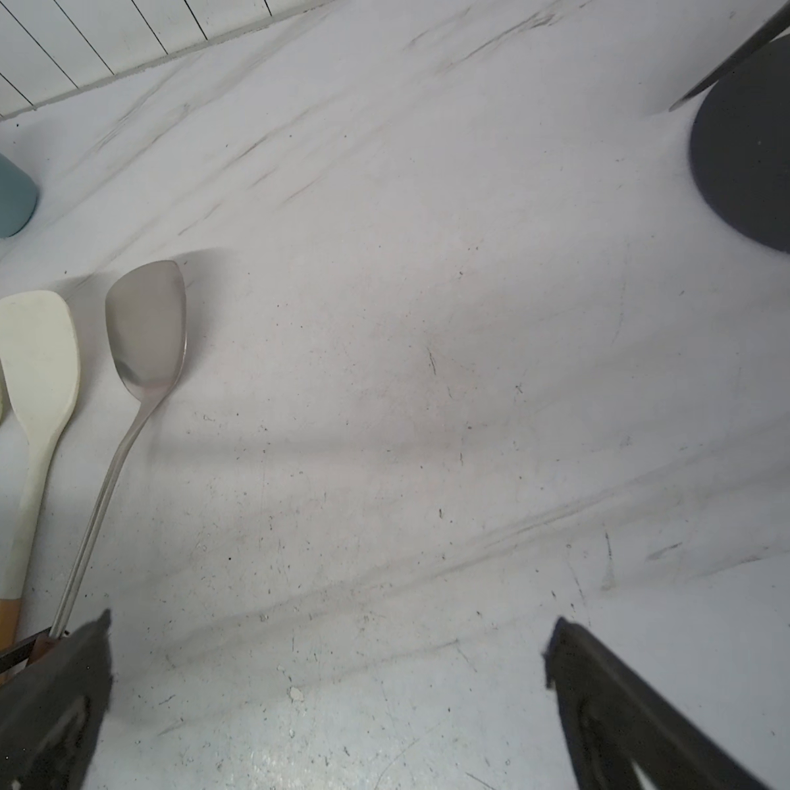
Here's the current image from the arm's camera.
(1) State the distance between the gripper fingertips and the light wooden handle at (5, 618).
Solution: 35.3 cm.
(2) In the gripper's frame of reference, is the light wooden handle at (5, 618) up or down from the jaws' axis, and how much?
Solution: 19.7 cm down.
